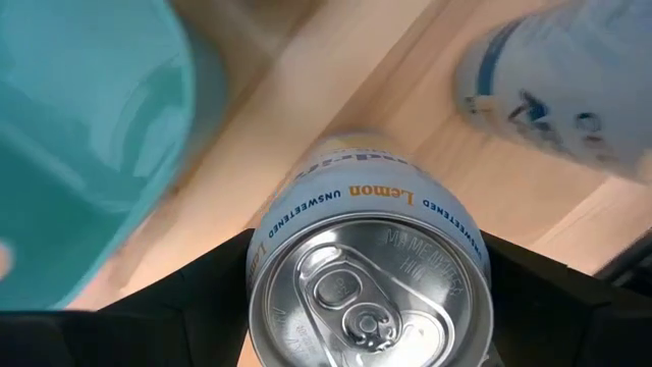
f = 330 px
The distance between the lens and the lemon can @ 369,275 is 7 centimetres.
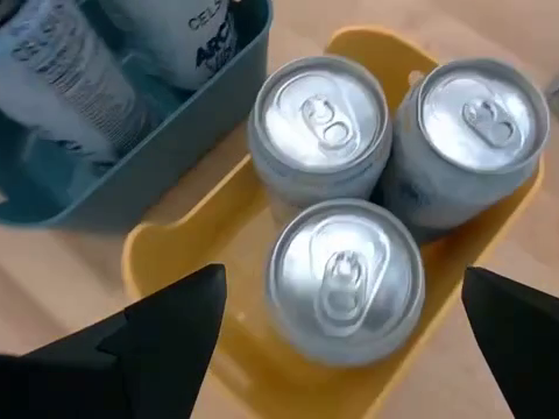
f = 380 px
The distance between the lens and the cans @ 342,279 is 13 centimetres.
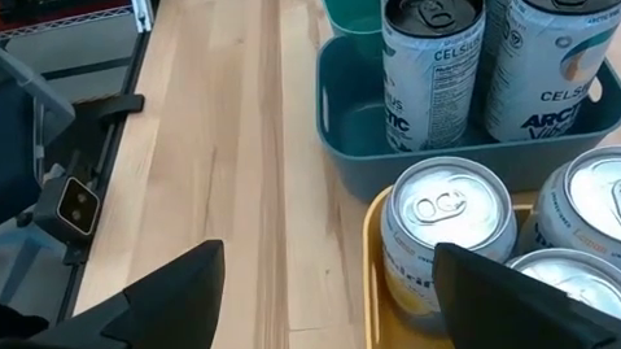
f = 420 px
The distance between the lens and pixel 418,337 is 28 centimetres.
